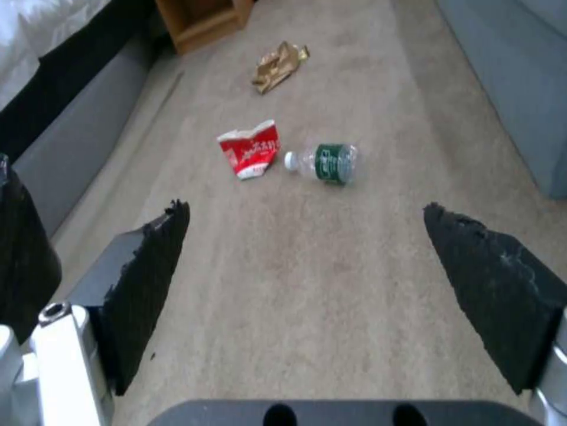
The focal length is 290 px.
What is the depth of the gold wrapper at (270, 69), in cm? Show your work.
Real size ≈ 19.0 cm
Opposite edges: (252, 83), (299, 49)
Apparent size = √((299 - 252)² + (83 - 49)²) = 58 px
Distance = focal length · real size / apparent size = 290 · 19.0 / 58 = 95.0 cm
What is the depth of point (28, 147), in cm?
88.6
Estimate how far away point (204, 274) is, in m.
0.598
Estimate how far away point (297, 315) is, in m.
0.474
